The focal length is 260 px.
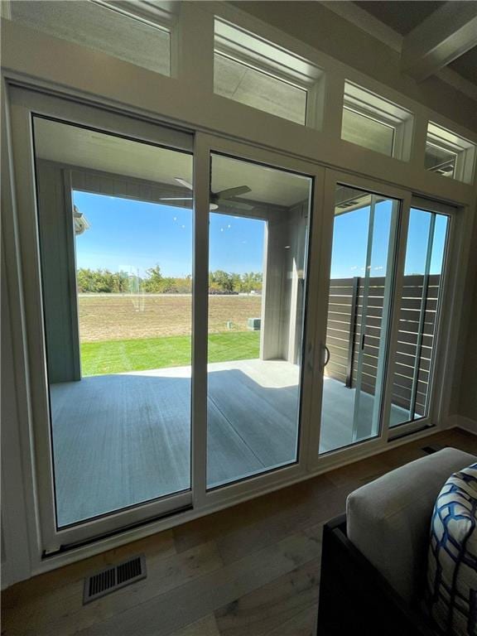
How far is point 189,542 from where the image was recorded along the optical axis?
155cm

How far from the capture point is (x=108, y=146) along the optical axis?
1845mm

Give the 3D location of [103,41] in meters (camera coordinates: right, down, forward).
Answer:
(-0.70, -1.43, 1.35)

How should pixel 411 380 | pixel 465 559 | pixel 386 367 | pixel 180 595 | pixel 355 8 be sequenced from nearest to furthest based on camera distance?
pixel 465 559 < pixel 180 595 < pixel 355 8 < pixel 386 367 < pixel 411 380

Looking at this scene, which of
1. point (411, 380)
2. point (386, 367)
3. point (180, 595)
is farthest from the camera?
point (411, 380)

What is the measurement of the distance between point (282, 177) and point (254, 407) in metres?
1.92

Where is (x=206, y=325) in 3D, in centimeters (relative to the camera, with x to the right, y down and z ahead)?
(-19, 4, 159)

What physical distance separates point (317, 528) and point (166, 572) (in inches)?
36.1

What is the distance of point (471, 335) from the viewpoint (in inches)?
110

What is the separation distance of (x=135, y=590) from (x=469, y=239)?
3806 millimetres

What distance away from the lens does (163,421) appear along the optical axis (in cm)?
229

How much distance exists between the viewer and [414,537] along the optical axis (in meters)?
0.85

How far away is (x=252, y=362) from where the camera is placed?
2.37 m

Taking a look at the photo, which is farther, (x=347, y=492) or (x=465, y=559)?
(x=347, y=492)

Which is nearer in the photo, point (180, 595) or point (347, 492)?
point (180, 595)

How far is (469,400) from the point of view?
9.37 ft

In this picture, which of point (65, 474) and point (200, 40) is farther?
point (65, 474)

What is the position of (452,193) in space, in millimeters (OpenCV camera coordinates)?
(1973, -1149, 2400)

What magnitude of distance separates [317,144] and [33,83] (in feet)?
5.03

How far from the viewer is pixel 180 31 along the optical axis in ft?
4.36

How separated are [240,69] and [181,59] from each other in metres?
0.49

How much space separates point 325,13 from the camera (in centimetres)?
166

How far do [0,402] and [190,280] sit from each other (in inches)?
47.3
